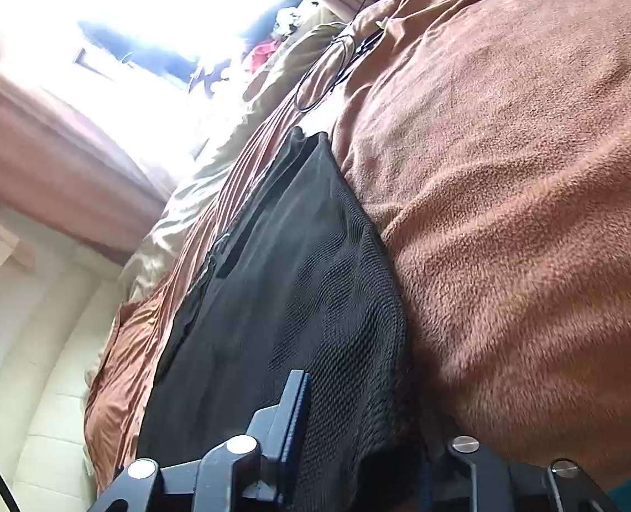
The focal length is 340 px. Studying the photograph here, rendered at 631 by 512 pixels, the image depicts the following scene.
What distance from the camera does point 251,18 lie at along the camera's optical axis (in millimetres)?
1638

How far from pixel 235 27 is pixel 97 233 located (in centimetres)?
146.5

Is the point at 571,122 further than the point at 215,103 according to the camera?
No

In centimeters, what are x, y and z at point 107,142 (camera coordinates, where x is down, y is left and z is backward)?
(-61.3, 108.9, -148.6)

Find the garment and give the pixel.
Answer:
(301,265)

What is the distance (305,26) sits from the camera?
4.886ft

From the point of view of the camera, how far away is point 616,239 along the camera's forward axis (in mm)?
63

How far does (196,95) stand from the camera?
188.5cm

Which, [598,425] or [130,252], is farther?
[130,252]

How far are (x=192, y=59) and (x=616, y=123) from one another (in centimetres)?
217.8

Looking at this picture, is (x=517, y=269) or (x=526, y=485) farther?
(x=517, y=269)

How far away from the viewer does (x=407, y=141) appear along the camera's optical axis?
185 mm

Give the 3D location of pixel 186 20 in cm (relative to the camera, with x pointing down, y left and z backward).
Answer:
(-145.0, 82.7, -163.2)

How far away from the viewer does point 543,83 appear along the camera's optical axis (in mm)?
112

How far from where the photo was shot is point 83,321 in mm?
1482

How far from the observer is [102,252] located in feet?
6.197

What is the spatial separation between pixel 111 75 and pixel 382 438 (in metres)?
2.348

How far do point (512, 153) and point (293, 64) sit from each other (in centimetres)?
123.8
